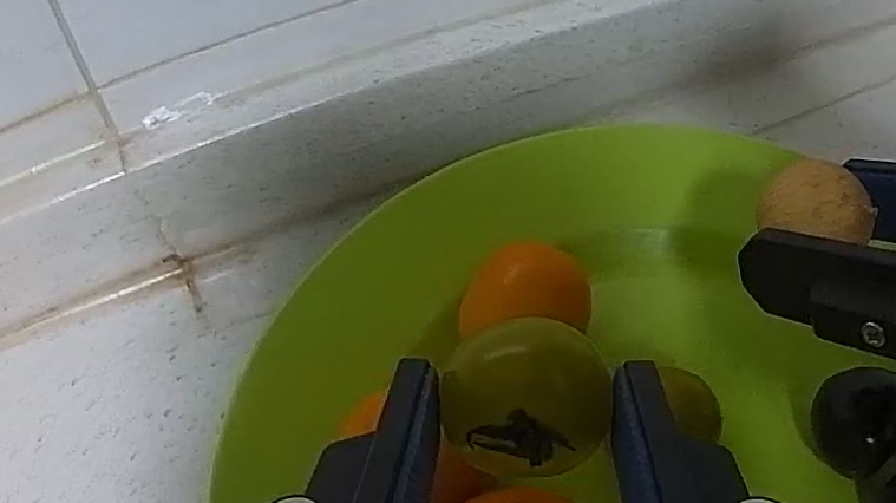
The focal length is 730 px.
[request] To slip past the small yellow-brown fruit at column 812, row 197 without contact, should the gripper travel along the right or left part of the frame?
[reply] left
[request] In pixel coordinates with the origin at the top-left and y increasing downward, which has the smaller y value: the green fruit at column 523, row 389 or the small yellow-brown fruit at column 812, row 197?
[reply] the small yellow-brown fruit
[request] If you cropped rows off the top of the photo one at a time, which of the green fruit at column 523, row 389 or the small yellow-brown fruit at column 812, row 197 would disappear first?
[reply] the small yellow-brown fruit
